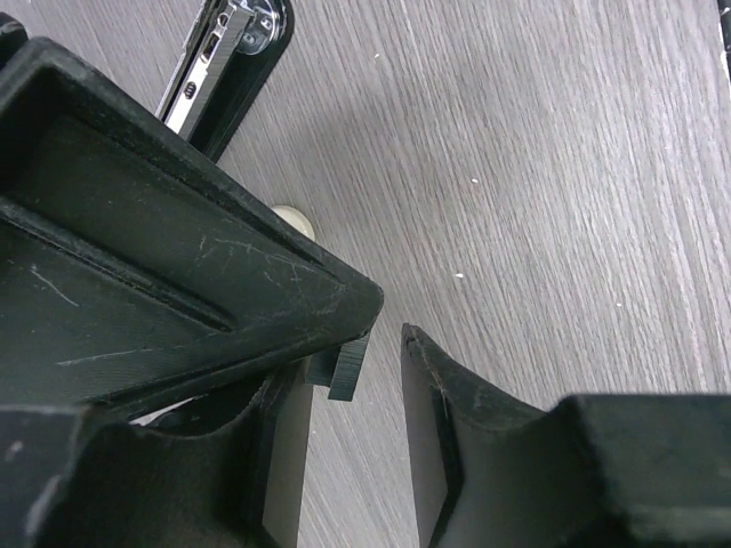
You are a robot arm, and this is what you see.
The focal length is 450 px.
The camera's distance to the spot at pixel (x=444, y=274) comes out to 23.8 cm.
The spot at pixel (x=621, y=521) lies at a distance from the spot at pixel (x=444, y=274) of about 21.0 cm.
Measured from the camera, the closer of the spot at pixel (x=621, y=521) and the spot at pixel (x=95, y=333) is the spot at pixel (x=621, y=521).
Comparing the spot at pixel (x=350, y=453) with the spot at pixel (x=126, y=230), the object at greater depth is the spot at pixel (x=350, y=453).
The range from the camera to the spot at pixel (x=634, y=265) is 21.1 cm.
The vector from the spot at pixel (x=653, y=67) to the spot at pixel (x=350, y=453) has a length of 26.6 cm.
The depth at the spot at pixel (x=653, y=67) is 18.5 cm.
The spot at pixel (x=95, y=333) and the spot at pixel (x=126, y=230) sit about 1.9 cm from each other.
